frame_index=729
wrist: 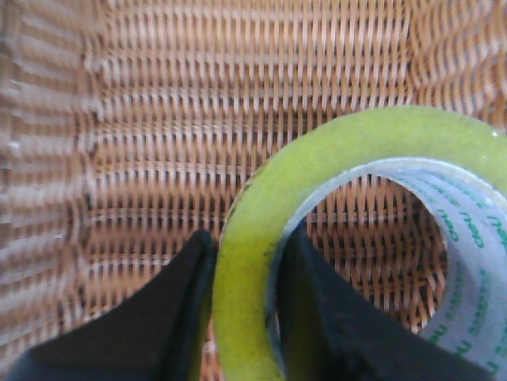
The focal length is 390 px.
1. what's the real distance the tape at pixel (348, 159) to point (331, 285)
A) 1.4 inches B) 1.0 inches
A) 1.4 inches
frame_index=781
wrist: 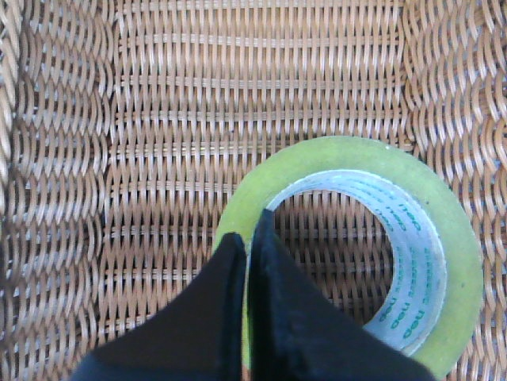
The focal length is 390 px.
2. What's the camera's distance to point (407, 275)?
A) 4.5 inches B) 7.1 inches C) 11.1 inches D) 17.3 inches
B) 7.1 inches
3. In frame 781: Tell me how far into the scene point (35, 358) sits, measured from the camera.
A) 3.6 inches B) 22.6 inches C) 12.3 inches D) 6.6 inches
D) 6.6 inches
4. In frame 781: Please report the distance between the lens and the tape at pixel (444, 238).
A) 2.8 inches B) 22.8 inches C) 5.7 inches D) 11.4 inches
C) 5.7 inches
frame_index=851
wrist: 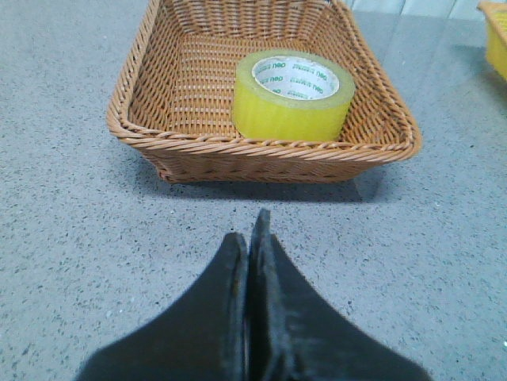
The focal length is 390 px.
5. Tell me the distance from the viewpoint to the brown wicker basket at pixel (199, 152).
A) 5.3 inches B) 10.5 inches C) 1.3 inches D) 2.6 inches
B) 10.5 inches
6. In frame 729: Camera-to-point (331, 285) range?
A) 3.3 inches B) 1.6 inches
A) 3.3 inches
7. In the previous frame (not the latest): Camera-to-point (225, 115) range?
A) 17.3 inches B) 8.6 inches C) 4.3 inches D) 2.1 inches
B) 8.6 inches
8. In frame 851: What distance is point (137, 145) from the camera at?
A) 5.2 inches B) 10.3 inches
B) 10.3 inches
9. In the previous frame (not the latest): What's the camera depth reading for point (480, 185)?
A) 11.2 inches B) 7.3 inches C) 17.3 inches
B) 7.3 inches
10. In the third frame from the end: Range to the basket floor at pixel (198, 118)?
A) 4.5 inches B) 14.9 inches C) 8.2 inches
C) 8.2 inches
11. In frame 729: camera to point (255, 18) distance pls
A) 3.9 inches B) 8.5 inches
B) 8.5 inches
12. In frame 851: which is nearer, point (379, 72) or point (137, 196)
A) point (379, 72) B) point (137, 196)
B) point (137, 196)
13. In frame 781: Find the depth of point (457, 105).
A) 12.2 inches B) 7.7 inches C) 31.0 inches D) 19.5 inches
B) 7.7 inches
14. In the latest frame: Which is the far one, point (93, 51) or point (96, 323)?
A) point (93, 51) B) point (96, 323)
A) point (93, 51)
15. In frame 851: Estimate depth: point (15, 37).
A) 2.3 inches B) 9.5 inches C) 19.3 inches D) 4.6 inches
C) 19.3 inches
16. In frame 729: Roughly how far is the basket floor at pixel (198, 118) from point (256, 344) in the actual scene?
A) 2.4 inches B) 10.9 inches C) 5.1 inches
C) 5.1 inches
